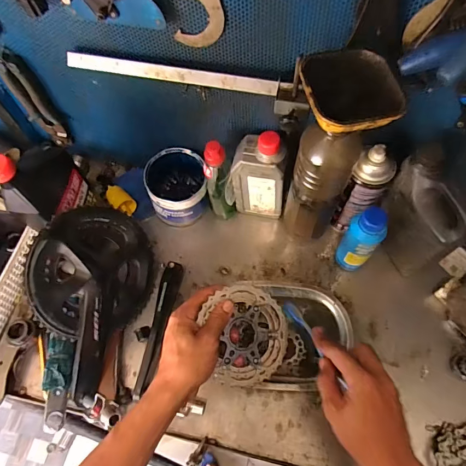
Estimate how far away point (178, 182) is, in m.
0.60
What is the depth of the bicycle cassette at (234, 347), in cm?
48.5
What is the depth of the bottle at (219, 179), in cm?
60.4
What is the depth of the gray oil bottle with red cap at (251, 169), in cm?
58.6
